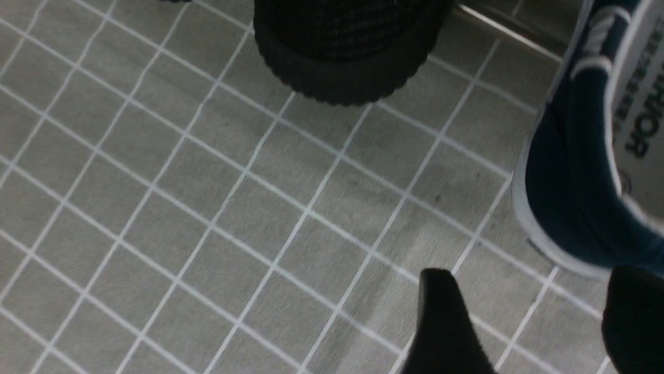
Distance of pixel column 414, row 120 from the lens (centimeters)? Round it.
Roughly 29 centimeters
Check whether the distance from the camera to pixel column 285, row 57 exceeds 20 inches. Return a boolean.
False
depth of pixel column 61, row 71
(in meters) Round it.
Roughly 0.34 meters
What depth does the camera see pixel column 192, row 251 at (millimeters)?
Roughly 308 millimeters
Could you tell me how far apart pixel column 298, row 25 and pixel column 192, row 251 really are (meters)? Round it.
Roughly 0.18 meters
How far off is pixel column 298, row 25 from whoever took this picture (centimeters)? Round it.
Roughly 18 centimeters
